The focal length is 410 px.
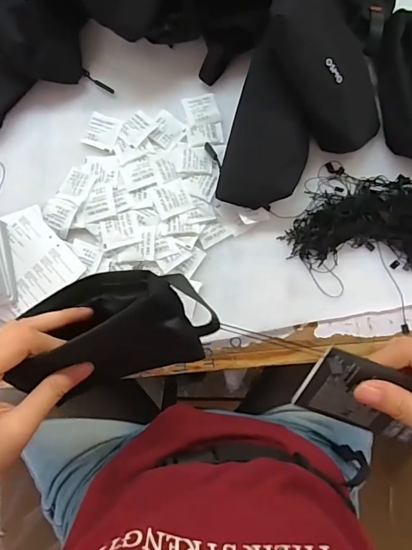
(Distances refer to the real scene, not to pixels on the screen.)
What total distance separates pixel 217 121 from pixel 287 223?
14.5cm

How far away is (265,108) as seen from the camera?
422mm

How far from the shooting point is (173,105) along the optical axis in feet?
1.580

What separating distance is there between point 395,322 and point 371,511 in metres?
0.508

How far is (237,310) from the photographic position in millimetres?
459

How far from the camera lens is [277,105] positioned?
0.419 meters

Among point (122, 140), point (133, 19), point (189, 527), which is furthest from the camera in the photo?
point (122, 140)

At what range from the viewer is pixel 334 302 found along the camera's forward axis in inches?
18.05

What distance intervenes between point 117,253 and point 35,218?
10.2 cm

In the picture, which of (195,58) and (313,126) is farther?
(195,58)

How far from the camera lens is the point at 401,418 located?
0.243 m

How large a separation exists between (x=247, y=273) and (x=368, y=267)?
0.452 ft

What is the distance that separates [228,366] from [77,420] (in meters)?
0.197

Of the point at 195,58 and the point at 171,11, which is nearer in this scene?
the point at 171,11

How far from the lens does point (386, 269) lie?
45.9 centimetres

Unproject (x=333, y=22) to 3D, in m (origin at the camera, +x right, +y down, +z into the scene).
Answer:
(0.127, -0.253, 0.397)

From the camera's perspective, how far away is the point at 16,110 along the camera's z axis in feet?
1.562

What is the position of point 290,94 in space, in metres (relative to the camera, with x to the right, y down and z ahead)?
(0.087, -0.186, 0.413)

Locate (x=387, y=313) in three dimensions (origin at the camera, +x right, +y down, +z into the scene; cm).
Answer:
(20.5, 4.3, 46.0)

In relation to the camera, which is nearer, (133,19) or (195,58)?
(133,19)

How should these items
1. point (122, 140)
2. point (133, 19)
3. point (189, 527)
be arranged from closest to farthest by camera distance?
1. point (189, 527)
2. point (133, 19)
3. point (122, 140)

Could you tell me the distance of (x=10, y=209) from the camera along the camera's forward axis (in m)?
0.469

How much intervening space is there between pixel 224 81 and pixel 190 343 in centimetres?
33.8
